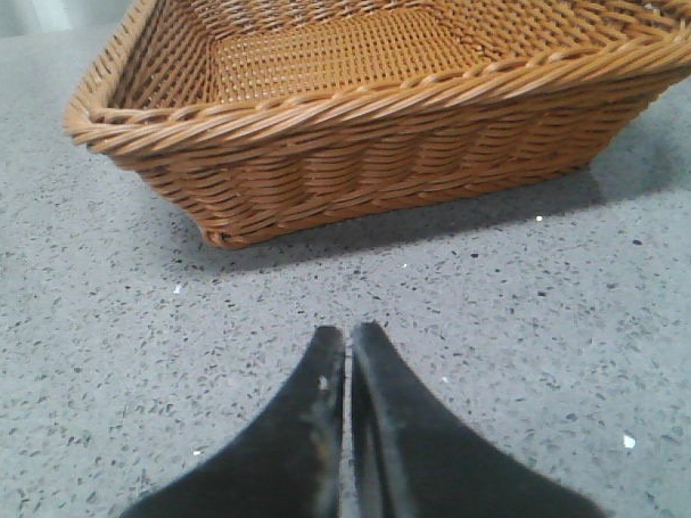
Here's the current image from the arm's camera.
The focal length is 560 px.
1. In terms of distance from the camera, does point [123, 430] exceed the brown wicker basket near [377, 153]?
No
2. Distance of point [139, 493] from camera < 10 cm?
No
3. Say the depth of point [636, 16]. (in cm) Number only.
23.6
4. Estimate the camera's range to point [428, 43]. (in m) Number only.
0.379
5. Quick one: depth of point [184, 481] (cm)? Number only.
6.3
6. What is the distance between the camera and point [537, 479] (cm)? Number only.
6.3
